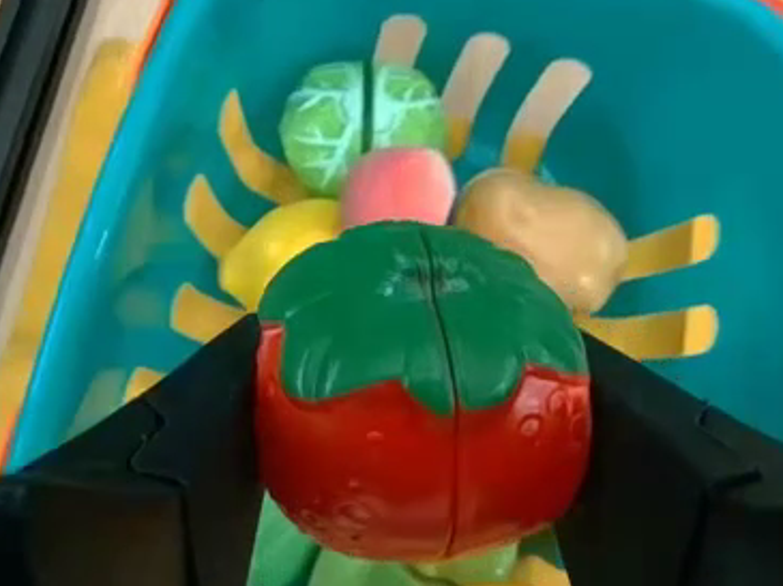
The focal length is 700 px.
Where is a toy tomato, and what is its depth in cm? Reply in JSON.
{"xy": [425, 378], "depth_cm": 7.4}
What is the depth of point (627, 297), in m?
0.22
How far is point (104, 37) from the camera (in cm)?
25.2
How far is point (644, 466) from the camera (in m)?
0.07
